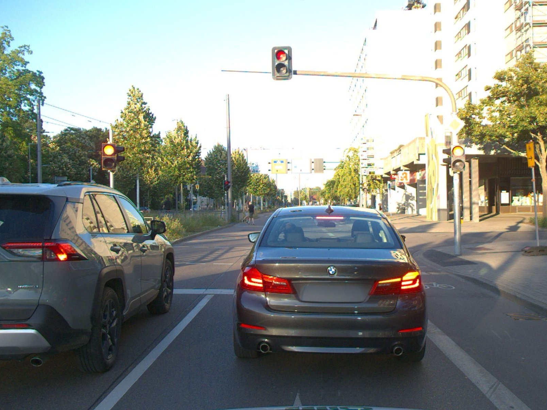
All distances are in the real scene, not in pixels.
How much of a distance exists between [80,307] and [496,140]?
107 ft

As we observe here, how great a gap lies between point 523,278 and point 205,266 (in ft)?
23.2

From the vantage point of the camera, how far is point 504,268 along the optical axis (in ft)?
39.6

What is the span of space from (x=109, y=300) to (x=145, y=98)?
903 inches

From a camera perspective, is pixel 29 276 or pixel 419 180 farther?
pixel 419 180

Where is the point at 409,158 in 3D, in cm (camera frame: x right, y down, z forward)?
(1266, -412, 5078)

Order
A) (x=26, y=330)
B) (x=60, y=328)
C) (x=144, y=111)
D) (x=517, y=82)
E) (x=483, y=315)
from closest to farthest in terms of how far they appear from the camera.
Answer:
(x=26, y=330) < (x=60, y=328) < (x=483, y=315) < (x=144, y=111) < (x=517, y=82)

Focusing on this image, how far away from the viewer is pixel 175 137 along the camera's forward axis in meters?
34.6

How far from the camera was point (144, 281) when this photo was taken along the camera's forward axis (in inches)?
247

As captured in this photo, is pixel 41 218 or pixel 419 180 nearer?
pixel 41 218

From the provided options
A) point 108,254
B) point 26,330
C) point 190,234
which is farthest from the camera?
point 190,234

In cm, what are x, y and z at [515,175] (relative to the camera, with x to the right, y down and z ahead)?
(2087, -241, 4675)

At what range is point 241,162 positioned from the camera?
204ft

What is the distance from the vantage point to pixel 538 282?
9652 millimetres

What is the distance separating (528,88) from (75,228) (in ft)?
111

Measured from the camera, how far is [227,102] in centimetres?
4503

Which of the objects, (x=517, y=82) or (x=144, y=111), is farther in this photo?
(x=517, y=82)

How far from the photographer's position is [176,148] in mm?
34557

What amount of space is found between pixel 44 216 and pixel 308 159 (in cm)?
7105

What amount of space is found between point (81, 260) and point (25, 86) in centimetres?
7153

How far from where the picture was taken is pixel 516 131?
31.5 m

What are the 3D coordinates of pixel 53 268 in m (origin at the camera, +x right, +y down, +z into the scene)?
(-1.67, 0.46, 4.27)

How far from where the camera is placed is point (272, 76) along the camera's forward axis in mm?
16500
